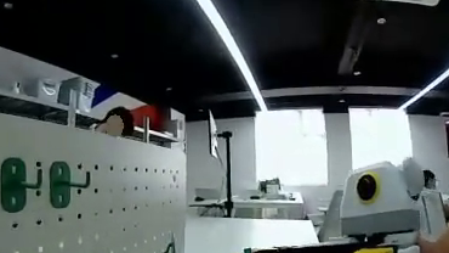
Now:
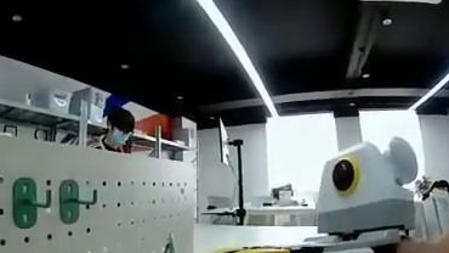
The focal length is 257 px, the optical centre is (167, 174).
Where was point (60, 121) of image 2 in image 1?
[48, 110]
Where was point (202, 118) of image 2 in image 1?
[190, 110]
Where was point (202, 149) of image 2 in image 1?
[190, 140]
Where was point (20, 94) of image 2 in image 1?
[8, 82]
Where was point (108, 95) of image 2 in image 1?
[97, 85]
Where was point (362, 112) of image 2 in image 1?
[351, 109]
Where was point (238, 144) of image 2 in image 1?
[227, 136]
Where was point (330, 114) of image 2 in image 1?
[320, 110]
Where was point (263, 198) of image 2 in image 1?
[251, 191]
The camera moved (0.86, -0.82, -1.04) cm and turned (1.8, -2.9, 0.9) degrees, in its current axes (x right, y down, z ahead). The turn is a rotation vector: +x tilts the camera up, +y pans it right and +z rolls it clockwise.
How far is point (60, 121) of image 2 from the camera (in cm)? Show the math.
In image 1: (48, 110)
Lens distortion: too large to triangulate
Depth by eye ≈ 271.4 cm
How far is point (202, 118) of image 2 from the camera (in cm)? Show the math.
In image 1: (190, 110)
Lens distortion: small
Without the rotation = (190, 110) rotated by (-1.8, 2.9, -0.9) degrees = (202, 118)
Shift in x = 202 − 202 = 0 px, too small to triangulate
Depth by eye ≈ 552.2 cm
